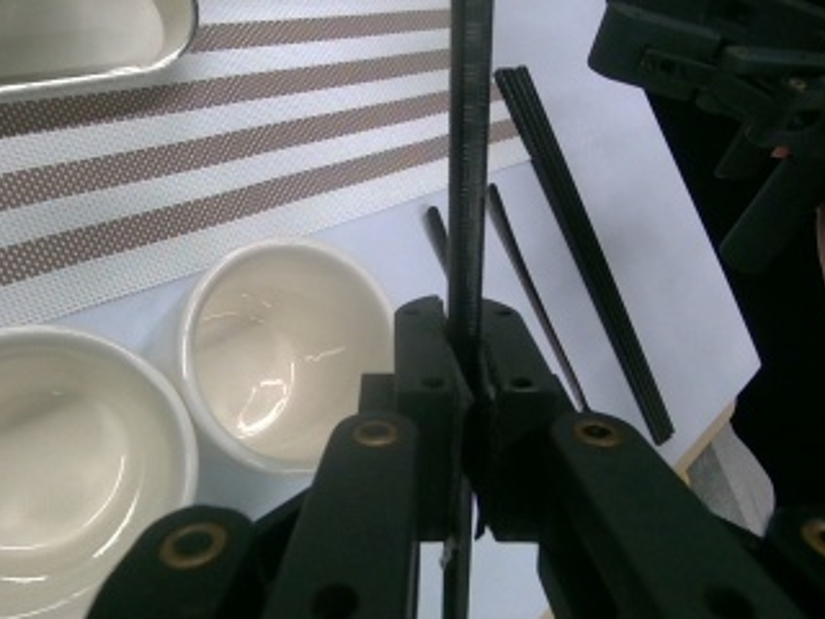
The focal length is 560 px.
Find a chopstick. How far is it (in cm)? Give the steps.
Position in the image: (511, 78)
Opposite edges: (510, 71), (666, 436)
Span in the image = √((666 - 510)² + (436 - 71)²) = 397 px
True span ≈ 23.4 cm
Distance = focal length · true span / span in the image = 560 · 23.4 / 397 = 33.0 cm
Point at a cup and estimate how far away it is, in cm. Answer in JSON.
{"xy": [282, 328], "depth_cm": 20.3}
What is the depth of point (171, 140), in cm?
20.8
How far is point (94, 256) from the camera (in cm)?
18.5
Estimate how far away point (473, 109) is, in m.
0.084
